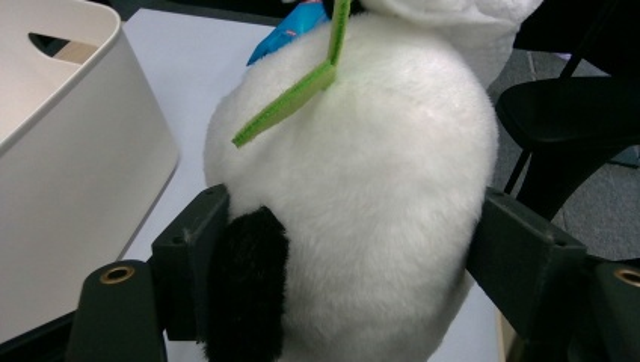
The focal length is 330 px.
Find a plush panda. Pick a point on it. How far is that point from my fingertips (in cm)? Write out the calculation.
Where the fingertips would meet: at (347, 202), depth ≈ 11.4 cm
Plush panda: at (356, 184), depth ≈ 7.3 cm
Forward = object depth - fingertip depth = 7.3 - 11.4 = -4.1 cm
Right of the fingertips ≈ -0.1 cm
Down from the fingertips ≈ -0.7 cm
Distance = sqrt(forward^2 + right^2 + down^2) = sqrt((-4.1)^2 + (-0.1)^2 + (-0.7)^2) = 4.2 cm
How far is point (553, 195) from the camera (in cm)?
45.3
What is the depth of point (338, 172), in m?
0.074
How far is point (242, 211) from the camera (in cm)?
8.3
